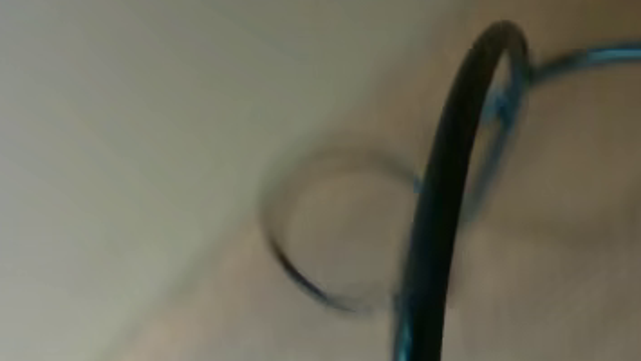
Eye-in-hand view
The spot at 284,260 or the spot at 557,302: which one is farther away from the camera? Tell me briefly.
Looks like the spot at 284,260.
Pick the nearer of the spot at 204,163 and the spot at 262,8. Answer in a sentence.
The spot at 262,8 is closest.
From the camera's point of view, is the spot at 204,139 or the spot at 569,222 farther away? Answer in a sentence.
The spot at 204,139 is deeper.
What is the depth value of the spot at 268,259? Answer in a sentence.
It's roughly 435 mm from the lens.
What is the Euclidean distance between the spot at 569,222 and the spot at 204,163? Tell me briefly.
Looks like 276 mm.
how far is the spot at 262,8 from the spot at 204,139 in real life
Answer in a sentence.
That's roughly 109 mm.
